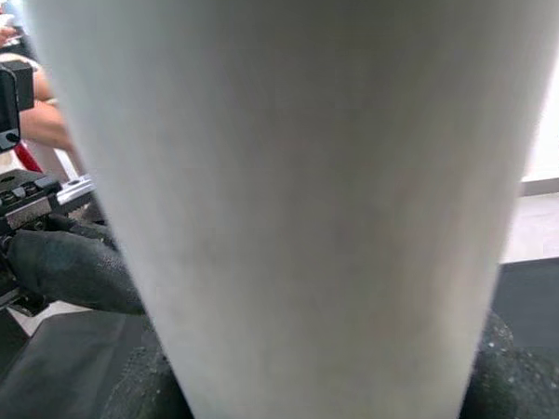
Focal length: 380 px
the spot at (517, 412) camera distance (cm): 6.1
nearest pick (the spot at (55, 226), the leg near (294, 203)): leg near (294, 203)
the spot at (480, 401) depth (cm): 6.4
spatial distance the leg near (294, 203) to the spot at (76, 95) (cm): 3.0
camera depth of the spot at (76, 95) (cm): 4.5
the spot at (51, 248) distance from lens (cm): 14.4
